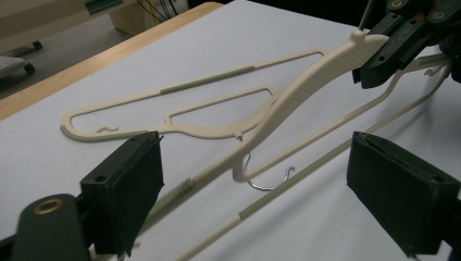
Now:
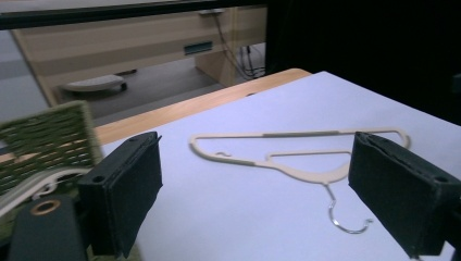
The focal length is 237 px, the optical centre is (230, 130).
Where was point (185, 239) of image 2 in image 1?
out of view
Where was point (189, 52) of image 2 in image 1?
[95, 10]
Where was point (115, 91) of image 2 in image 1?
[21, 77]
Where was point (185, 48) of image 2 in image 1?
[87, 5]
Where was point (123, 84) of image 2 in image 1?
[27, 66]
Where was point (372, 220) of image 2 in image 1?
[294, 166]
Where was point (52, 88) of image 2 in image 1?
out of view
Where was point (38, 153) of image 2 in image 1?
out of view
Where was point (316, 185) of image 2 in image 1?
[228, 140]
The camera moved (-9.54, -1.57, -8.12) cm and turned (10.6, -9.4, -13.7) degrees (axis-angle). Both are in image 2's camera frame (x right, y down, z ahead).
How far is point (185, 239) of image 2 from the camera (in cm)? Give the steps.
Match in image 1: out of view, so can't triangulate
Depth ≈ 27.9 cm
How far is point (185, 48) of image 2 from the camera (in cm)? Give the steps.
Match in image 1: (87, 5)
Lens distortion: small
With the camera's turn undone = (87, 5) rotated by (-10.6, 9.4, 13.7) degrees = (167, 42)
Shift in x = 167 − 185 = -18 px
Pixels from centre = 167 − 230 = -63 px
Depth = (focal length × move right − pixels from centre × move ahead) / shift = (237 × (-9.54) − (-63) × (-8.12)) / (-18) = (-2260.98 − 511.56) / (-18) = -2772.54 / (-18) = 154.0 cm
